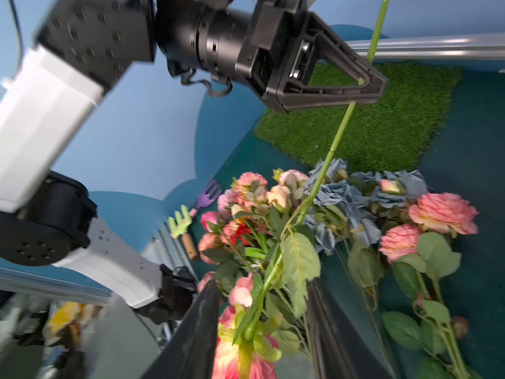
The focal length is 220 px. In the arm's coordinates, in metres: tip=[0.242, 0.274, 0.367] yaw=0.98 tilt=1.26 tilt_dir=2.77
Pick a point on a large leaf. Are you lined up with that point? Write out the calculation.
Large leaf: at (403, 330)
Spot straight below the gripper: (396, 361)
Gap right in the image ≈ 0.023 m
Gap up in the image ≈ 0.031 m
Image right, in the arm's axes = (cos(yaw), sin(yaw)) = (cos(0.98), sin(0.98)) = (0.557, 0.830)
Image up, in the arm's axes = (-sin(yaw), cos(yaw)) = (-0.830, 0.557)
Move = gap right · image right + gap up · image up = 0.023 · (0.557, 0.830) + 0.031 · (-0.830, 0.557) = (-0.013, 0.036) m
Goal = tip + move = (0.242, 0.274) + (-0.013, 0.036) = (0.229, 0.310) m
Length of the move = √((-0.013)² + 0.036²) = 0.038 m
Lined up (within 0.02 m)? 0.038 ≥ 0.02, so no
